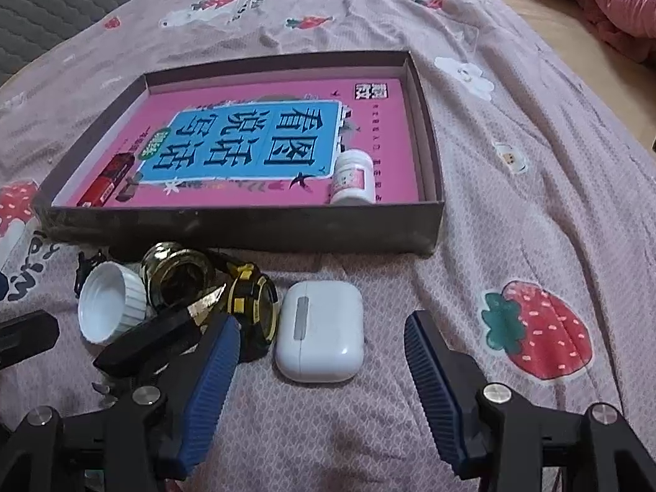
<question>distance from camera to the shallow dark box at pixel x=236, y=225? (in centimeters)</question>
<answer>About 22.1 cm</answer>
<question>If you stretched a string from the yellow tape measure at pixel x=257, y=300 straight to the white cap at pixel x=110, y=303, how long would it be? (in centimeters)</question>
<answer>About 10.0 cm</answer>
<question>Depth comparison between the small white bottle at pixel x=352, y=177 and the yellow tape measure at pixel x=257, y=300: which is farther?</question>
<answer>The small white bottle</answer>
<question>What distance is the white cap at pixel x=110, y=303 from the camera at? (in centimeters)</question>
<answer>About 20.1 cm</answer>
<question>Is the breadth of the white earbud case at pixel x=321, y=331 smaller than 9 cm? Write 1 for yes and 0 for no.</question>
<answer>1</answer>
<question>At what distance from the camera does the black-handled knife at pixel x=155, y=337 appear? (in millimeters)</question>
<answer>About 179 mm</answer>
